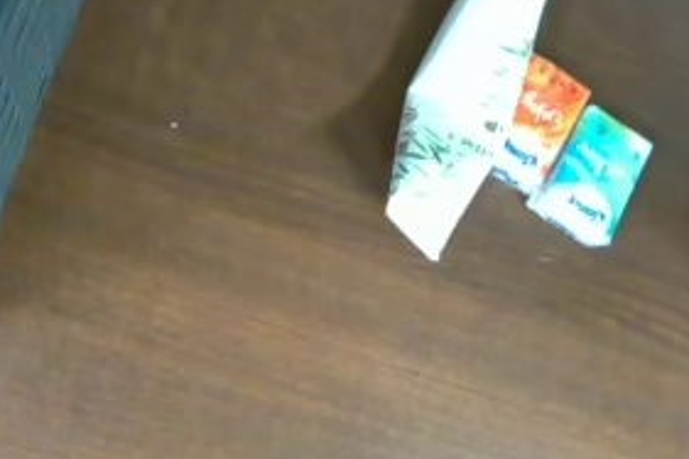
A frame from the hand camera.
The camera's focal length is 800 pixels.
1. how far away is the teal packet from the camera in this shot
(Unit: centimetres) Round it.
49 cm
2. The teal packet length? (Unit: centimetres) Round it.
8 cm
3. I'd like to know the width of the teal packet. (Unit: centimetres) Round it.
5 cm
